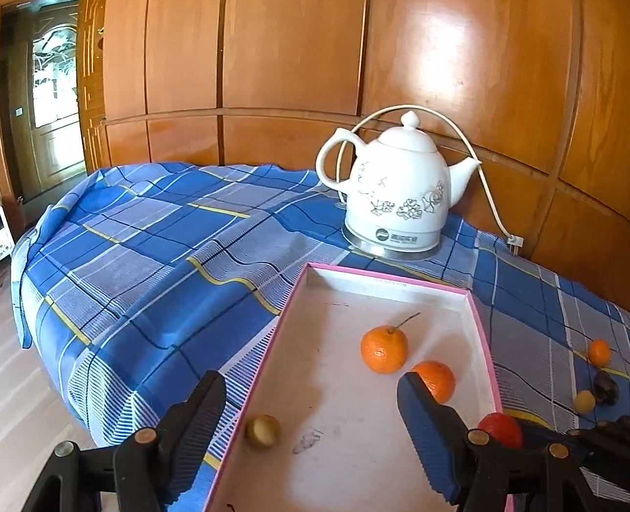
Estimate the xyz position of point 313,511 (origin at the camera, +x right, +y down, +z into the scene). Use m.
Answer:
(0.000, 0.157, 0.137)

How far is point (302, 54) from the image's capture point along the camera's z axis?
53.7cm

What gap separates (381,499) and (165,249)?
40.5 centimetres

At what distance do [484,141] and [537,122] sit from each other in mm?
113

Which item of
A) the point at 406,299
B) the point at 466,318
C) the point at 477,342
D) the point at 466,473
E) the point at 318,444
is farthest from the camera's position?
the point at 406,299

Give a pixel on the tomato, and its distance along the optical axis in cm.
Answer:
(501, 430), 12.3 cm

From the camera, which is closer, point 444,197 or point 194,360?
point 194,360

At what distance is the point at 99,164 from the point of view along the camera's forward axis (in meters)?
1.847

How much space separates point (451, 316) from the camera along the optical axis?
0.303m

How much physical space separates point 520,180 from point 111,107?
4.535 feet

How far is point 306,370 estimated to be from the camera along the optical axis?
0.237 meters

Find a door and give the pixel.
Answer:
(53, 116)

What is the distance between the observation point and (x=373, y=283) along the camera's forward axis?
1.057 feet

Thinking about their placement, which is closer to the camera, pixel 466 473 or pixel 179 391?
pixel 466 473

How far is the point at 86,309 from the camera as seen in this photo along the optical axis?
0.916 feet

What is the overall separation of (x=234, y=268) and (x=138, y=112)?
0.906 metres

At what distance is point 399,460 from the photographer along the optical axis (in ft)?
0.557

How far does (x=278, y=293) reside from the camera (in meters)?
0.323

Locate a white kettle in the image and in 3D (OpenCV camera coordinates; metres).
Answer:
[398, 198], at (0.105, -0.074, 0.365)

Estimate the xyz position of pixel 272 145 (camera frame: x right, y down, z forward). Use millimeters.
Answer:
(-100, -268, 682)
